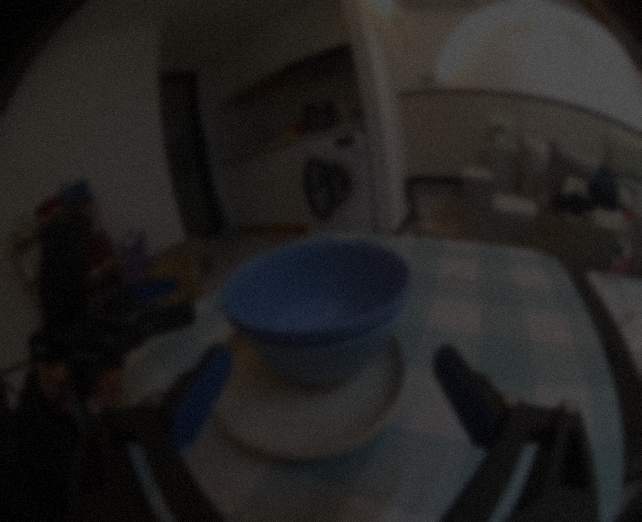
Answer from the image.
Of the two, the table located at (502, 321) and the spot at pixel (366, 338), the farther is the table located at (502, 321).
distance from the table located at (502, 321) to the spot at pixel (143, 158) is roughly 6.8 feet
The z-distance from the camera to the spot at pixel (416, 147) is 6.0 feet.
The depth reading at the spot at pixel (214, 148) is 7.5 feet.
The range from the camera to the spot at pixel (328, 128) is 5.6 feet.
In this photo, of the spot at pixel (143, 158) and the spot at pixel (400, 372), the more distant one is the spot at pixel (143, 158).
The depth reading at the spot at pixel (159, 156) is 4.4 feet.
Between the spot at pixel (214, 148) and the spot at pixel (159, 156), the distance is 3.7 feet.
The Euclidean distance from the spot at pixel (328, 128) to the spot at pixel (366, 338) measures 6.4 feet.
